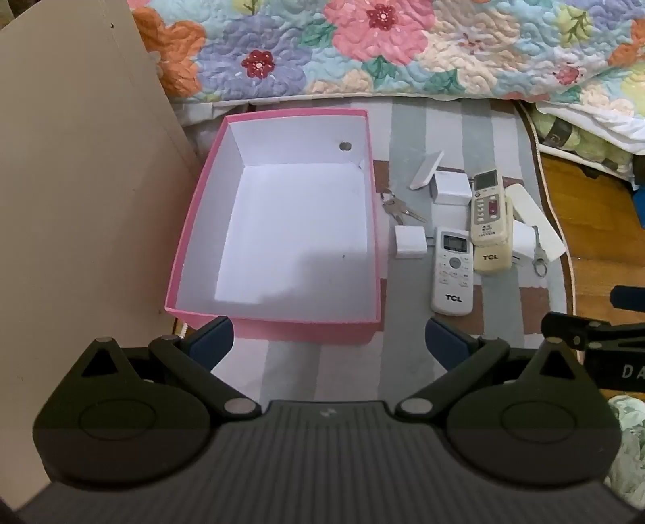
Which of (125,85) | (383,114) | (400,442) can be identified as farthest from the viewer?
(383,114)

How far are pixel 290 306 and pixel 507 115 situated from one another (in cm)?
53.1

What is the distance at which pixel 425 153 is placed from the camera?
0.478m

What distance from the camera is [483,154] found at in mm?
466

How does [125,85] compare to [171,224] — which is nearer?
[125,85]

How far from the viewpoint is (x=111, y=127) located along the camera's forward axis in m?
0.232

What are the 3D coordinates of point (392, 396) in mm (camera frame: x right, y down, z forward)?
(76, 155, 324)

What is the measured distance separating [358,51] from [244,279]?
1.201 feet

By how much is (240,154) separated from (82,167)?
278 millimetres

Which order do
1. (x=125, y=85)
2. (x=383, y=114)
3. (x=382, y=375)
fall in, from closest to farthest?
1. (x=125, y=85)
2. (x=382, y=375)
3. (x=383, y=114)

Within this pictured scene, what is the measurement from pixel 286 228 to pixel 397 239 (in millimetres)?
153

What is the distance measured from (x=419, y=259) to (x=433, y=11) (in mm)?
353

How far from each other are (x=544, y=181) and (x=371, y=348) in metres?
0.433

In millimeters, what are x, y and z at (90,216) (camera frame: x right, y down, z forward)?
(-224, -42, 227)

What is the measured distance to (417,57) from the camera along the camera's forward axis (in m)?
0.364

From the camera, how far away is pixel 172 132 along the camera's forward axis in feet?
1.102

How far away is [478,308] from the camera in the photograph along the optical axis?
368 millimetres

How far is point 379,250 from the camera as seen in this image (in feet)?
1.373

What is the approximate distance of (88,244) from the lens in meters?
0.226

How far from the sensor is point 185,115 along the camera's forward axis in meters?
0.380

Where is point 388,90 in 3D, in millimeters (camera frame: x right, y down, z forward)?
(95, -260, 415)

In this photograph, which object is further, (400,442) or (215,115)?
(215,115)

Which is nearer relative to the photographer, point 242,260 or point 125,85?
point 125,85
